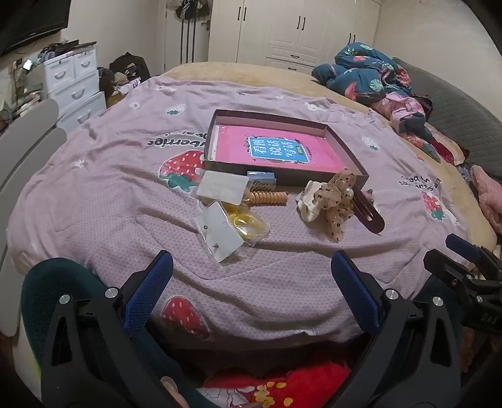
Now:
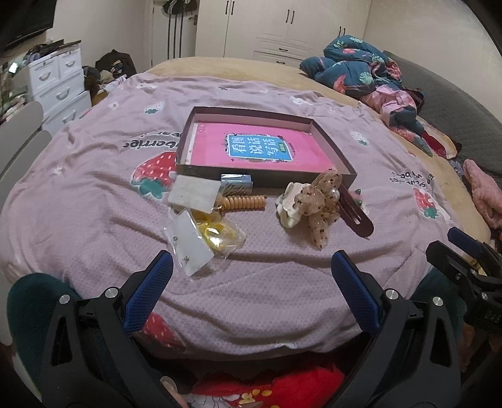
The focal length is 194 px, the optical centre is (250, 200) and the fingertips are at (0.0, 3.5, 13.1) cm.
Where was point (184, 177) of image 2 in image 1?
[212, 172]
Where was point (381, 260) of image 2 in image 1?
[392, 254]
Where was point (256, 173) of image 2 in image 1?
[278, 171]
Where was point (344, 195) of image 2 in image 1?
[357, 194]
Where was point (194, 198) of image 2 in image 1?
[224, 191]
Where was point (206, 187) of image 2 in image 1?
[235, 181]
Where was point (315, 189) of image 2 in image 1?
[333, 186]
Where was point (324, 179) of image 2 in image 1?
[341, 178]
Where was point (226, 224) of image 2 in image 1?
[252, 216]
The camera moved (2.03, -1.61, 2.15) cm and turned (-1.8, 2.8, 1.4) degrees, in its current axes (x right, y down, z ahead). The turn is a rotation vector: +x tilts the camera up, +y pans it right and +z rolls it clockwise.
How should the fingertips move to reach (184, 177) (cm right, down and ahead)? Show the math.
In image 1: (212, 172)
Lens distortion: too large to triangulate
Depth by eye ≈ 24.5 cm
Right of the camera ≈ -8.8 cm
Down from the camera ≈ -3.0 cm
Offset = (right, down, depth) - fingertips = (-8.8, -3.0, 24.5) - (0.0, 3.5, 13.1) = (-8.8, -6.5, 11.4) cm
Is that point where the fingertips would close? no
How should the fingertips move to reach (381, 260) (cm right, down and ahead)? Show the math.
In image 1: (392, 254)
Lens distortion: noticeable, but triangulation still works here
With the camera's turn undone = (392, 254) rotated by (1.8, -2.8, -1.4) degrees = (378, 243)
Disparity in y = 243 - 260 = -17 px
Pixels from centre = 243 - 200 = 43 px
Depth = (focal length · move down - pixels from centre · move ahead) / disparity = (194 · (-1.61) - 43 · 2.15) / (-17) = (-312.34 - 92.45) / (-17) = -404.79 / (-17) = 23.8 cm
Right of the camera ≈ 20.3 cm
Down from the camera ≈ 9.3 cm
Offset = (right, down, depth) - fingertips = (20.3, 9.3, 23.8) - (0.0, 3.5, 13.1) = (20.3, 5.8, 10.7) cm
Is that point where the fingertips would close? no
